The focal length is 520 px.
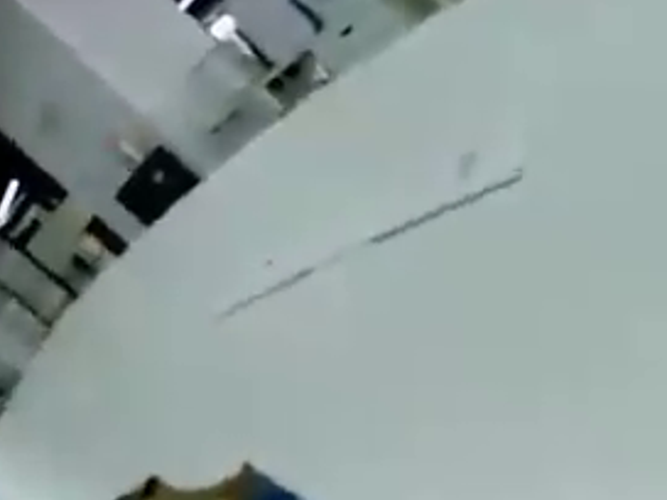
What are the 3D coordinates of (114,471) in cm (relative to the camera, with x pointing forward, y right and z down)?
(39.7, -19.9, 19.0)

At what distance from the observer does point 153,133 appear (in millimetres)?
2713

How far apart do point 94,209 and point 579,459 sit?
11.539 feet

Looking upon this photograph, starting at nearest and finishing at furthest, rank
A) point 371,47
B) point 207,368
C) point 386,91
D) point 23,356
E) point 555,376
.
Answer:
point 555,376 < point 207,368 < point 386,91 < point 371,47 < point 23,356

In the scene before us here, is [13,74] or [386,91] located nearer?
[386,91]

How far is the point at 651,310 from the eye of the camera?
0.161 m

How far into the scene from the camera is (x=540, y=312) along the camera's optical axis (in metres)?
0.200

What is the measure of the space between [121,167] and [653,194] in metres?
3.096

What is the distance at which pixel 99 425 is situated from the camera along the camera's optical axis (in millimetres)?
515

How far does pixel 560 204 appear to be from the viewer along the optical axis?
0.241 metres

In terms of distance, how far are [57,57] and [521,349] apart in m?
3.065

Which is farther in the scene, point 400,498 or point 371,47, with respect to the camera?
point 371,47

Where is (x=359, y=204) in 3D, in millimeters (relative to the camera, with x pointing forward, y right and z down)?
(418, 21, -37)

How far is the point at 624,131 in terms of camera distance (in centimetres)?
24.4

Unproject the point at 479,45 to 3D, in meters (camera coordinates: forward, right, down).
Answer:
(0.523, 0.157, -0.232)

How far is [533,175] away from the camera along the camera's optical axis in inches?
10.85

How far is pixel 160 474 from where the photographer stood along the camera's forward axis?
329 mm

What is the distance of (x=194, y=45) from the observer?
3.120 meters

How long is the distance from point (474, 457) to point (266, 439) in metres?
0.139

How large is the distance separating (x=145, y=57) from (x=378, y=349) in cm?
304.6

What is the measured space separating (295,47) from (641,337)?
2416mm

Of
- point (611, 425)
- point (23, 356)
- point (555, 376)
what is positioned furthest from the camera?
point (23, 356)

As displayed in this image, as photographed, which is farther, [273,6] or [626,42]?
[273,6]
